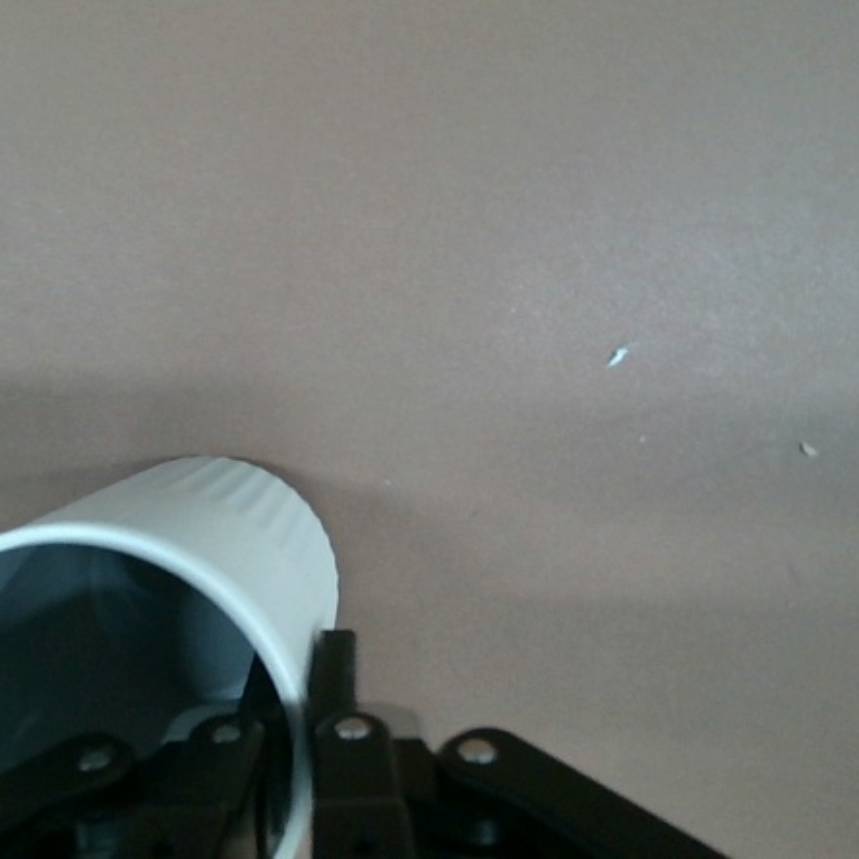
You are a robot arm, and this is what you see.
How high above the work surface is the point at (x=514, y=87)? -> It's 0 mm up.
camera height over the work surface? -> The camera is at 216 mm.
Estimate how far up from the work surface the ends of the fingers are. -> I'd estimate 57 mm.
